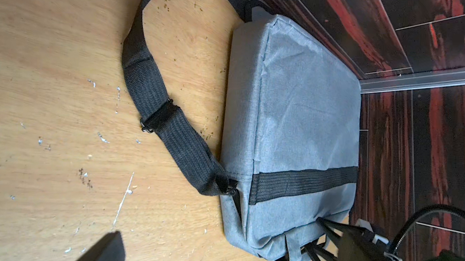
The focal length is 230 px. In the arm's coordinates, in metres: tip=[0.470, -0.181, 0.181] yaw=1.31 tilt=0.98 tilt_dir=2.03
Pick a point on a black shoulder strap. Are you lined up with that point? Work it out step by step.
Black shoulder strap: pixel (164, 120)
Spot straight below the gripper: (82, 186)
Gap right in the image ≈ 0.072 m
Gap up in the image ≈ 0.057 m
Image right, in the arm's axes = (cos(yaw), sin(yaw)) = (cos(1.31), sin(1.31)) = (0.258, 0.966)
Image up, in the arm's axes = (-sin(yaw), cos(yaw)) = (-0.966, 0.258)
Move = gap right × image right + gap up × image up = 0.072 × (0.258, 0.966) + 0.057 × (-0.966, 0.258) = (-0.036, 0.084) m
Goal = tip + move = (0.470, -0.181) + (-0.036, 0.084) = (0.434, -0.097) m
Length of the move = √((-0.036)² + 0.084²) = 0.091 m
Lined up (within 0.02 m)? 0.091 ≥ 0.02, so no
